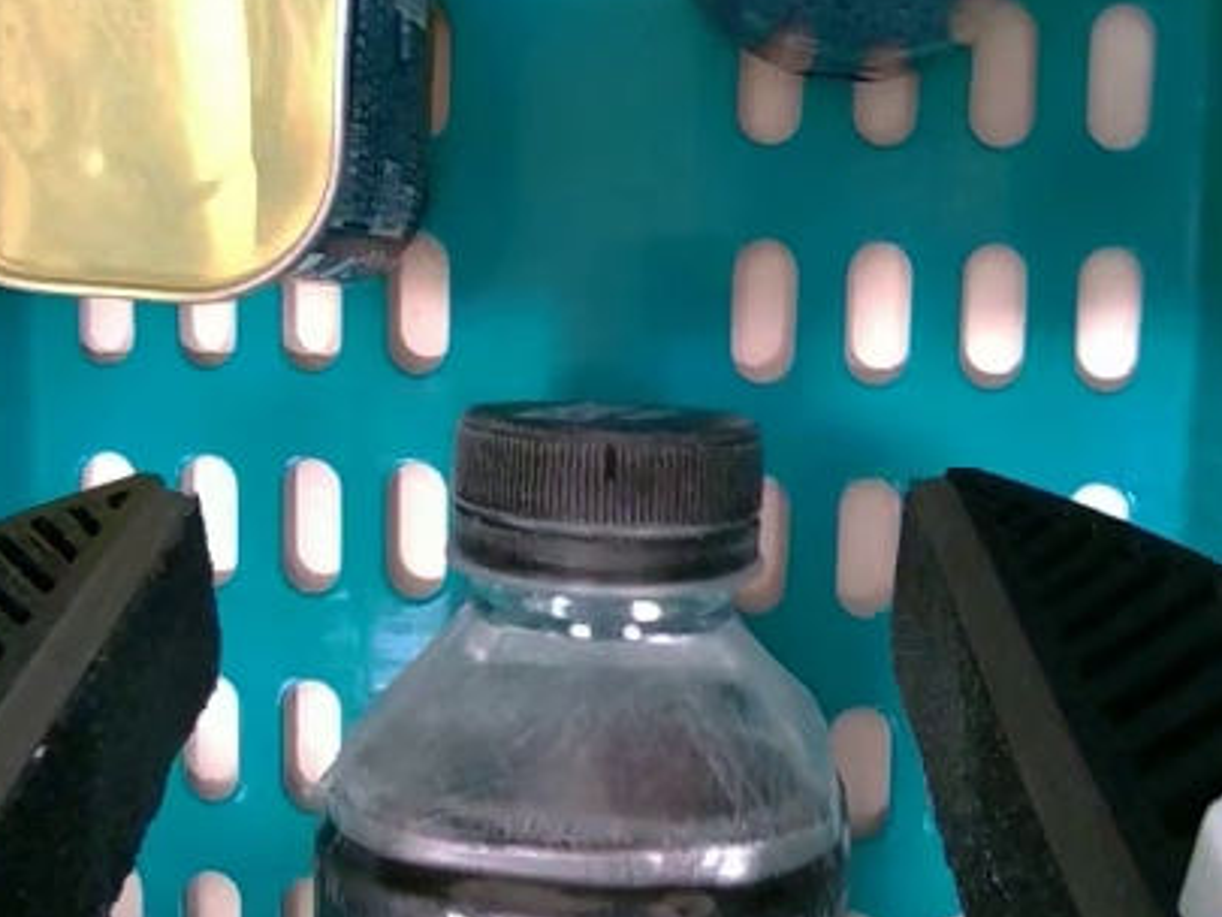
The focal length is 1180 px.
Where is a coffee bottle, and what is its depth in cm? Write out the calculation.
Position in the image: (577, 737)
Edges: (330, 772), (834, 772)
Span in pixels = 834 − 330 = 504 px
True span ≈ 6.1 cm
Depth = focal length × true span ÷ span in pixels = 1180 × 6.1 ÷ 504 = 14.3 cm
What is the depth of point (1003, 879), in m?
0.085
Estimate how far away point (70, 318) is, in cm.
19.7
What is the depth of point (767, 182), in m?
0.187
